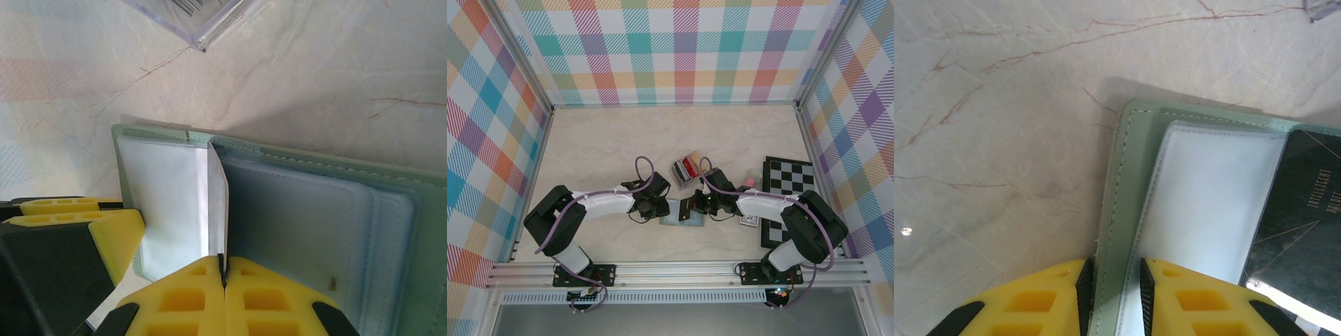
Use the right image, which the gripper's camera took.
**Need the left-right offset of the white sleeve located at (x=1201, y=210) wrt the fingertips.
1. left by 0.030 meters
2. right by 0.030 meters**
2

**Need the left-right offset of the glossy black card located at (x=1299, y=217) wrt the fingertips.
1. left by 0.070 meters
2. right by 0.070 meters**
2

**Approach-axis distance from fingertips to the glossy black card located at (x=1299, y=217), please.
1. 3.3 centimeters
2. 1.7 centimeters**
2

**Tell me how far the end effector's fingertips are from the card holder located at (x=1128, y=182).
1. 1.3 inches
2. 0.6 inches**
1

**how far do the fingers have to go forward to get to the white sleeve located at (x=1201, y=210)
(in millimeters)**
12 millimeters

